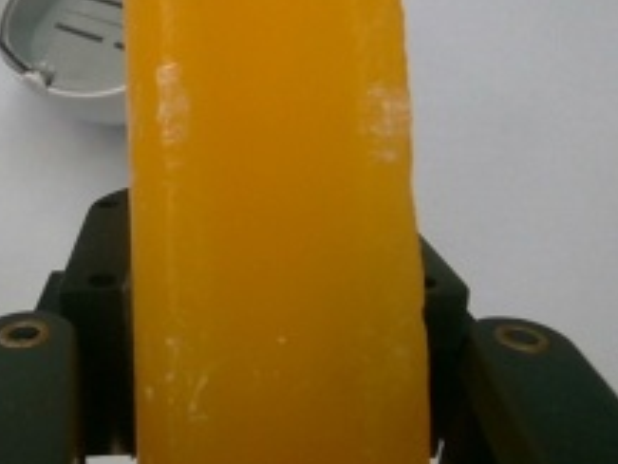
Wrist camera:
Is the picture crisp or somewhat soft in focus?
Somewhat soft and grainy
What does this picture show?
A large, translucent orange block sits between dark gripper fingers above a pale surface, with part of a grey container behind it.
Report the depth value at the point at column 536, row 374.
7.5 centimetres
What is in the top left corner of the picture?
It is part of a rounded grey container with dark slots in it.
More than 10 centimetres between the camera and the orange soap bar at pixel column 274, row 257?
no
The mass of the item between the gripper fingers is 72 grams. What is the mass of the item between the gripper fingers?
Its mass is 72 grams.
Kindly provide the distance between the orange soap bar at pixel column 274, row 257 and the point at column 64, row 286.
3.0 centimetres
